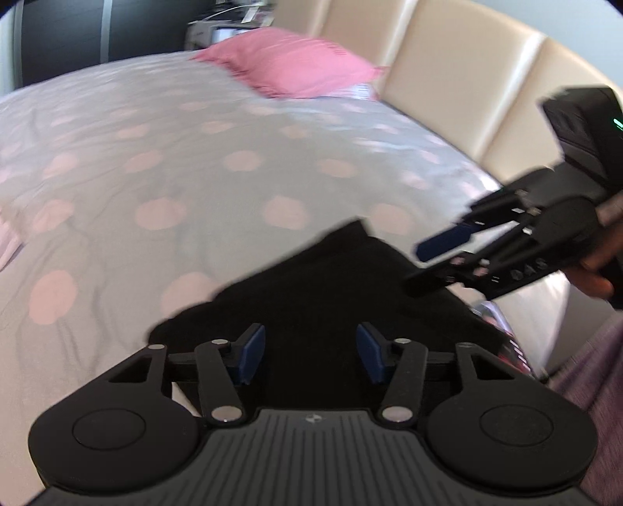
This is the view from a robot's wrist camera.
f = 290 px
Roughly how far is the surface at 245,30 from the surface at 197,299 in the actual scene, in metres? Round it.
That's roughly 1.65 metres.
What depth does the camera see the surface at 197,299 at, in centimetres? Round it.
That's 27 centimetres.
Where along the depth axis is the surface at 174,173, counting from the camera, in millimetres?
Somewhere near 397 millimetres.
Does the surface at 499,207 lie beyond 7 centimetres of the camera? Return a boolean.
True
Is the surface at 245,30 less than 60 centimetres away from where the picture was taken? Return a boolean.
False
